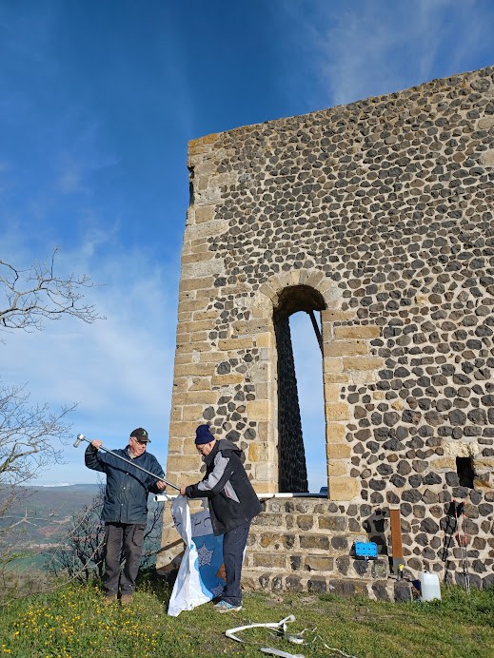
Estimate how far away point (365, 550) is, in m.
5.918
